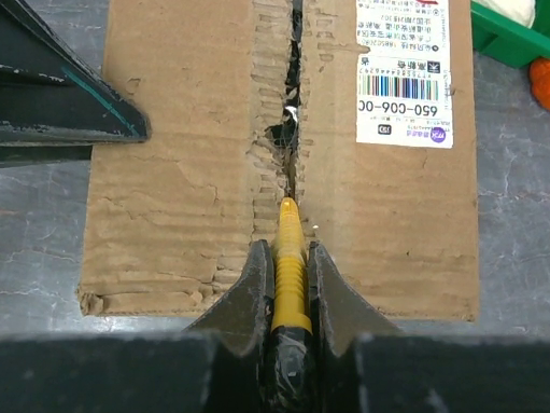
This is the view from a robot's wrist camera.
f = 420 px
Which lies at a shorter distance from the camera: the yellow utility knife @ 290,267 or the white label @ 400,51?
the yellow utility knife
How far back from the lens is the spot at pixel 199,110, in centimetres?
20.3 centimeters
Could you estimate how far the spot at pixel 279,383 is from the camera, in centimetres?
8.4 centimeters
If I'm looking through this camera, how far away is the spot at pixel 142,403, in centimetres?
3.2 centimeters
Can you tell how far the spot at pixel 188,312 is from the camera, in centimetres?
18.8 centimeters
Tell me whether the spot at pixel 322,217 is closer to the camera than the spot at pixel 31,193. Reply YES or NO.
YES
Compute the depth of the spot at pixel 498,120 in camera coordinates. (in centimetres)
41.1 centimeters
Kindly provide the distance between the white label @ 400,51 and the yellow utility knife @ 290,267. (in centimetres)
14.5 centimeters
